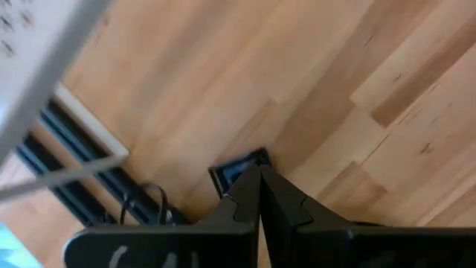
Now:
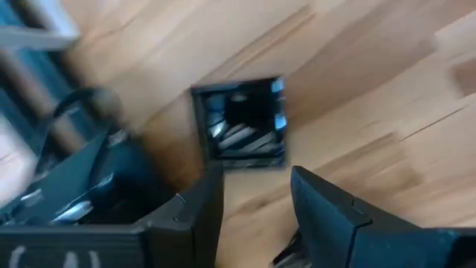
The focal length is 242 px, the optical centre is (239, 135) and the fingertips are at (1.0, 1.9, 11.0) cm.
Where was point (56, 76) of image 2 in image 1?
[118, 183]
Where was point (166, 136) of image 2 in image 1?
[199, 206]
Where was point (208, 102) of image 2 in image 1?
[223, 174]
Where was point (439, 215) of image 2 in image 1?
[409, 213]
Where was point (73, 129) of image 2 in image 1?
[136, 216]
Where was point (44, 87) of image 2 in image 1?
[111, 193]
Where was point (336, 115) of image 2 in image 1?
[310, 161]
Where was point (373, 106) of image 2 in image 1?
[332, 149]
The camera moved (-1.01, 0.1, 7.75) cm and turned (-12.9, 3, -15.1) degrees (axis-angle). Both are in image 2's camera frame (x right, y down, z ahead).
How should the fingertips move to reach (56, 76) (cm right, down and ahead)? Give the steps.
Same point in image 1: (118, 183)
Lens distortion: small
Without the rotation = (118, 183) rotated by (12.9, -3, 15.1) degrees = (101, 94)
Shift in x = 101 - 56 = 45 px
Pixels from centre = 101 - 239 = -138 px
Depth = (focal length * move right - pixels from centre * move ahead) / shift = (242 * (-1.01) - (-138) * 7.75) / 45 = (-244.42 - (-1069.5)) / 45 = 825.08 / 45 = 18.3 cm
Right of the camera ≈ -14.0 cm
Down from the camera ≈ -4.6 cm
Offset = (right, down, depth) - fingertips = (-14.0, -4.6, 18.3) - (1.0, 1.9, 11.0) = (-15.0, -6.5, 7.3) cm
If I closed now, would that point be between the fingertips? no
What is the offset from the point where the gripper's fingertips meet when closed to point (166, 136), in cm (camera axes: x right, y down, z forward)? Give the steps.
Same point in image 1: (199, 206)
Lens distortion: small
Without the rotation = (199, 206) rotated by (12.9, -3, 15.1) degrees = (178, 137)
Shift in x = 178 - 166 = 12 px
Pixels from centre = 178 - 239 = -61 px
Depth = (focal length * move right - pixels from centre * move ahead) / shift = (242 * (-1.01) - (-61) * 7.75) / 12 = (-244.42 - (-472.75)) / 12 = 228.33 / 12 = 19.0 cm
Right of the camera = (x - centre x) * depth / focal length = (166 - 239) * 19.0 / 242 = -5.7 cm
Down from the camera = (y - centre y) * depth / focal length = (136 - 135) * 19.0 / 242 = 0.1 cm
Offset = (right, down, depth) - fingertips = (-5.7, 0.1, 19.0) - (1.0, 1.9, 11.0) = (-6.7, -1.8, 8.0) cm
If I closed now, would that point be between the fingertips? no
